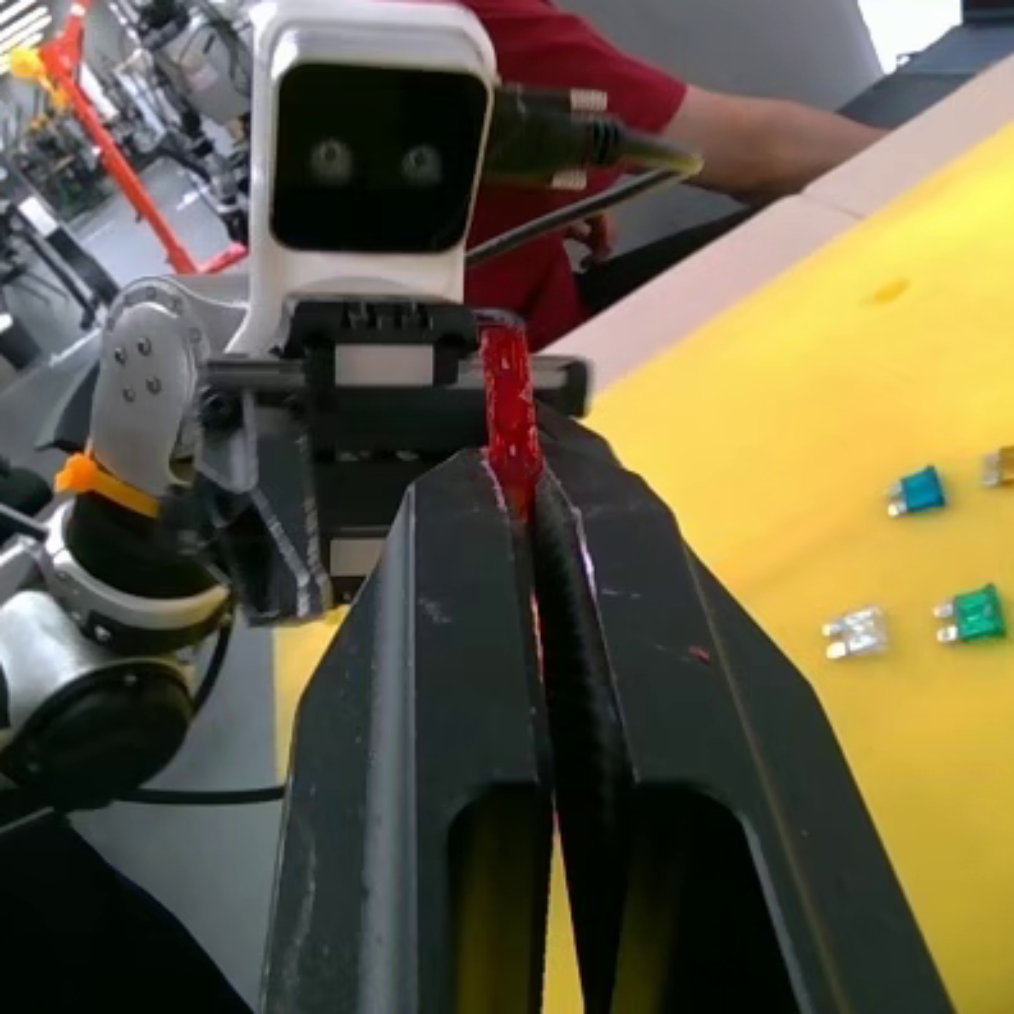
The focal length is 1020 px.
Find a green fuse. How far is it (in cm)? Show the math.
Location: (971, 615)
Endpoints: (941, 617), (1002, 611)
Size in the image = √((1002 - 941)² + (617 - 611)²) = 61 px
True size ≈ 1.7 cm
Distance = focal length · true size / size in the image = 1020 · 1.7 / 61 = 28.4 cm
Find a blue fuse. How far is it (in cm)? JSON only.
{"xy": [920, 490], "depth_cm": 34.7}
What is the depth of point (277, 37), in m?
0.180
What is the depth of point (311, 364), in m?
0.186
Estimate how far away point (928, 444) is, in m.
0.367
